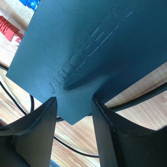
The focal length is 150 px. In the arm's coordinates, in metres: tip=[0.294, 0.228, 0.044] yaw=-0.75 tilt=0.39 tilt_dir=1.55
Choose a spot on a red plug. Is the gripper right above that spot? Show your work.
Red plug: at (9, 29)
Going straight down, the gripper lands at: (77, 96)
Offset right in the image ≈ -0.071 m
Offset up in the image ≈ 0.061 m
Image right, in the arm's axes = (cos(yaw), sin(yaw)) = (cos(-0.75), sin(-0.75)) = (0.732, -0.682)
Image up, in the arm's axes = (-sin(yaw), cos(yaw)) = (0.682, 0.732)
Move = offset right × image right + offset up × image up = -0.071 × (0.732, -0.682) + 0.061 × (0.682, 0.732) = (-0.010, 0.093) m
Target = tip + move = (0.294, 0.228) + (-0.010, 0.093) = (0.284, 0.321) m
Length of the move = √((-0.010)² + 0.093²) = 0.094 m
Lined up (within 0.02 m)? 0.094 ≥ 0.02, so no
